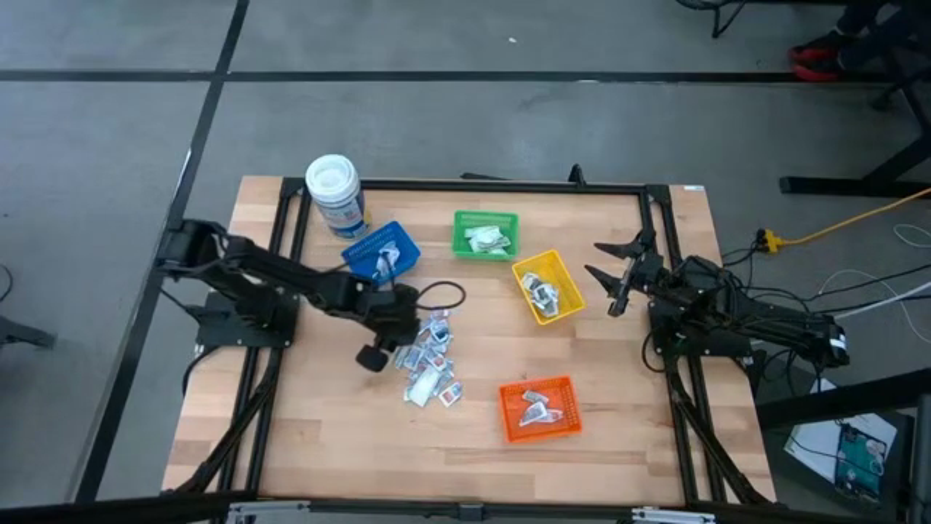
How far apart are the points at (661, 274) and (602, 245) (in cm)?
12.1
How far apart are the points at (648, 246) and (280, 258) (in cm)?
67.2
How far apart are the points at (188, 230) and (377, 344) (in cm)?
40.5
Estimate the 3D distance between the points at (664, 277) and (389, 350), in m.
0.557
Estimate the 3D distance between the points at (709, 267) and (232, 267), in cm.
78.0
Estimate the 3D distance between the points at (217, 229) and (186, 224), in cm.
4.2
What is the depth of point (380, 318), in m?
0.844
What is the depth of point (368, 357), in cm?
92.7
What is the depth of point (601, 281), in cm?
92.0
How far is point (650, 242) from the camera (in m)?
0.899
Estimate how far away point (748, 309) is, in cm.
85.5
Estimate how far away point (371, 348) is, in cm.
93.5
